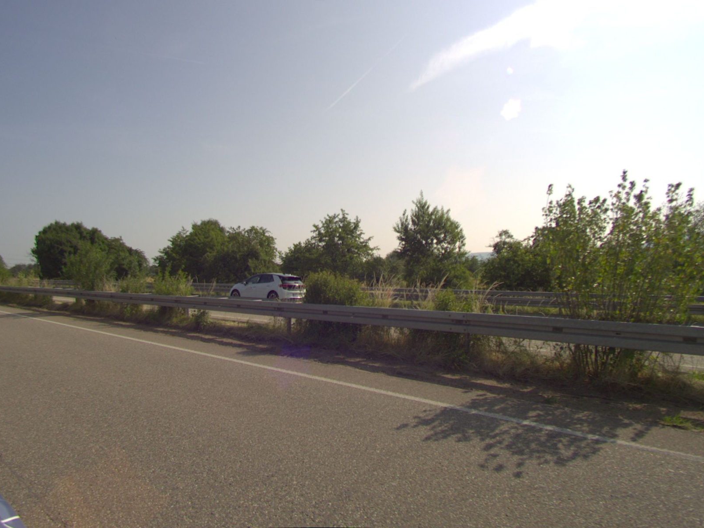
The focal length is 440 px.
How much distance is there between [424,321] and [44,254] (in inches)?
3041

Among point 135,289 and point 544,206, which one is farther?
point 135,289

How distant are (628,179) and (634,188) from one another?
55cm

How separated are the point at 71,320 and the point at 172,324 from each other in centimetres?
423

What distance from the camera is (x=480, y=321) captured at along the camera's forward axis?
6395mm

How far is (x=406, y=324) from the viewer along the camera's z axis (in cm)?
711

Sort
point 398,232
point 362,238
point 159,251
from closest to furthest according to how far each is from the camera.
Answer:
point 362,238 < point 398,232 < point 159,251

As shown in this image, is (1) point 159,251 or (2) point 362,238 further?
(1) point 159,251

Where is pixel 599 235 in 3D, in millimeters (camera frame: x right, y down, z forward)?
(2895, -329, 5370)

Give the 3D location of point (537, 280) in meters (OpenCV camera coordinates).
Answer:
(11.31, 0.97, 27.77)

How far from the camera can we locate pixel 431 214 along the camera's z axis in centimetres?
4307

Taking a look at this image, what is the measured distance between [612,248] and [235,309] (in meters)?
7.31

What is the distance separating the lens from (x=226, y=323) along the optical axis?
11868 mm

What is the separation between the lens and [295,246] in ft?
237

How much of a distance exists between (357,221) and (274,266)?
9.64 meters

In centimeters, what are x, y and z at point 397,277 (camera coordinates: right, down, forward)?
(647, 197, 6402)

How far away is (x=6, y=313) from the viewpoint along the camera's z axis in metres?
15.5

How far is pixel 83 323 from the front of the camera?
11.9 metres

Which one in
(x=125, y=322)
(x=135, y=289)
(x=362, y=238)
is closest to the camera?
(x=125, y=322)

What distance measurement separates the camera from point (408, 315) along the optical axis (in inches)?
281

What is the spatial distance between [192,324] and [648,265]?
9292 mm

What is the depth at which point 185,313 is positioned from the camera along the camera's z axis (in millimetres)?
11687

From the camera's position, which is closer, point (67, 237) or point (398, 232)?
point (398, 232)
